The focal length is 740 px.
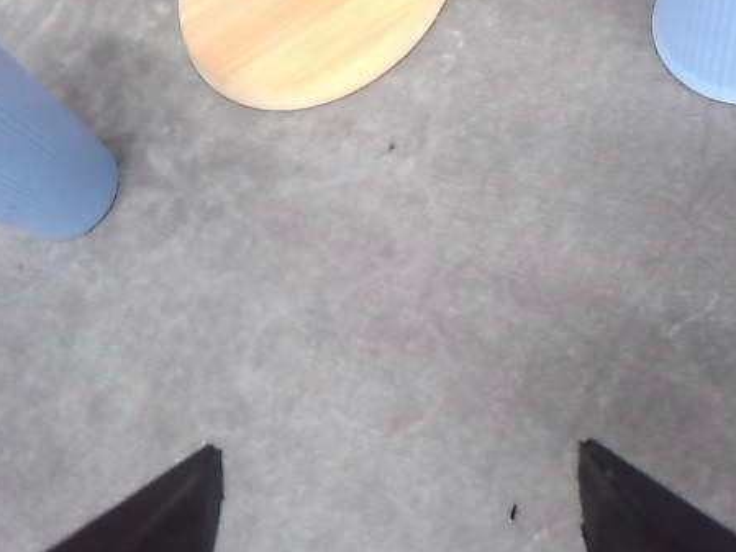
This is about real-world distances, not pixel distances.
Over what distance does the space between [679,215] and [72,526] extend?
28.8 cm

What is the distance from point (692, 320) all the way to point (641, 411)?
0.127 ft

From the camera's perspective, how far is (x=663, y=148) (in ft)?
0.96

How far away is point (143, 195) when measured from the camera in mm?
380

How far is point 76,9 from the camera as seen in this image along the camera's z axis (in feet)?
1.46

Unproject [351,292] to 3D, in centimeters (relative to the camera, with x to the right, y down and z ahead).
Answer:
(-0.7, 0.7, 32.1)

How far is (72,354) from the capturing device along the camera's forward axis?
363 millimetres

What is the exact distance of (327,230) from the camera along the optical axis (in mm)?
335

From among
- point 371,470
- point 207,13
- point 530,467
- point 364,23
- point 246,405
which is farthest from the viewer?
point 207,13

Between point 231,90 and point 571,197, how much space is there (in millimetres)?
176

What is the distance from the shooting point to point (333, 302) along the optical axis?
322mm

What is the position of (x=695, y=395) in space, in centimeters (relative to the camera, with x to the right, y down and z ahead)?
(11.6, 4.2, 25.9)

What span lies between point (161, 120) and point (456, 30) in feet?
0.52

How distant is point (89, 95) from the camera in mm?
417

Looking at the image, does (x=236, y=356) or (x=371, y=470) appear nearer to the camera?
(x=371, y=470)

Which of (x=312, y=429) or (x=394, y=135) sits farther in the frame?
(x=394, y=135)

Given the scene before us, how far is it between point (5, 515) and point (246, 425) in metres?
0.13

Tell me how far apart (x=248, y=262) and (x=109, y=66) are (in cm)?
15.8

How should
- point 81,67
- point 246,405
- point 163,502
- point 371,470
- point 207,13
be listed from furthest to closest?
point 81,67 > point 207,13 > point 246,405 > point 371,470 > point 163,502

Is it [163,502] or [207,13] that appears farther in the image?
[207,13]

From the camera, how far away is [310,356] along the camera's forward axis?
318mm

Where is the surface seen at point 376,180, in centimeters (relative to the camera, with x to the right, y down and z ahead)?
(0.4, -4.3, 33.4)

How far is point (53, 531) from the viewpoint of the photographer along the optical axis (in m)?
0.34
